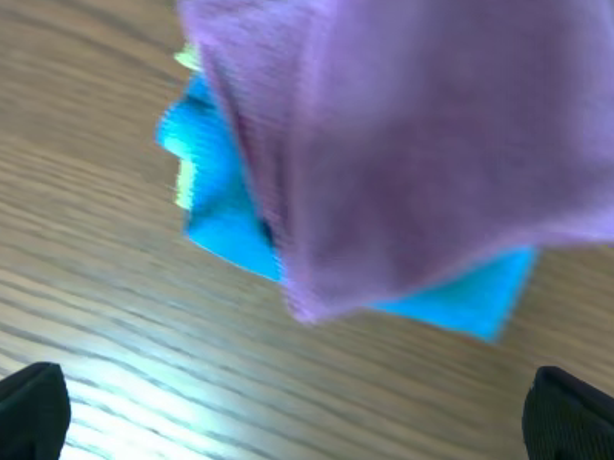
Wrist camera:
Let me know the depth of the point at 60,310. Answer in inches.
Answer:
9.3 inches
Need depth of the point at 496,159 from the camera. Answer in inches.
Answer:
7.1 inches
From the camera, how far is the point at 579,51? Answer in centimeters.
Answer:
18.0 centimeters
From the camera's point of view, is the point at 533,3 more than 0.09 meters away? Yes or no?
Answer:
Yes
